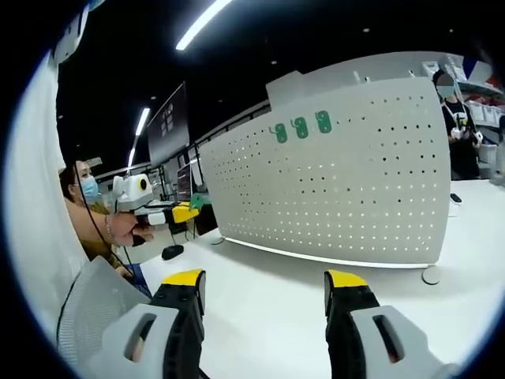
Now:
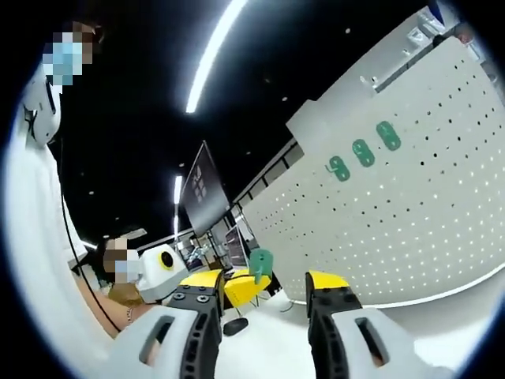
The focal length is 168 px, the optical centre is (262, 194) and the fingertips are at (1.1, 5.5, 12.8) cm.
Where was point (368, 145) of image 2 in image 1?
[306, 123]
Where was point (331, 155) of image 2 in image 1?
[278, 121]
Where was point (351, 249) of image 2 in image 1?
[286, 207]
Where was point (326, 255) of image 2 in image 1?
[264, 207]
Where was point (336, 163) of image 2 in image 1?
[280, 128]
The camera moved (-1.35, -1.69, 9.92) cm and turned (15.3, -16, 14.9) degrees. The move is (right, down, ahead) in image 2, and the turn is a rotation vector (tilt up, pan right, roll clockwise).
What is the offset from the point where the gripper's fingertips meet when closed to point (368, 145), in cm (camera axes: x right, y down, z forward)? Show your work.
In image 1: (306, 123)
Lens distortion: too large to triangulate
Depth ≈ 20.8 cm
Right of the camera ≈ 16.0 cm
Down from the camera ≈ -7.3 cm
From the fingertips = (right, down, depth) - fingertips = (16.0, -7.3, 20.8) - (1.1, 5.5, 12.8) = (14.9, -12.8, 8.0) cm
If I closed now, would that point be between the fingertips? no
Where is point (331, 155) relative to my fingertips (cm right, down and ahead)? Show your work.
In image 1: (278, 121)
Lens distortion: too large to triangulate
Depth ≈ 26.4 cm
Right of the camera ≈ 11.8 cm
Down from the camera ≈ -6.5 cm
From the fingertips = (right, down, depth) - fingertips = (11.8, -6.5, 26.4) - (1.1, 5.5, 12.8) = (10.7, -12.0, 13.6) cm
If I closed now, would that point be between the fingertips? no
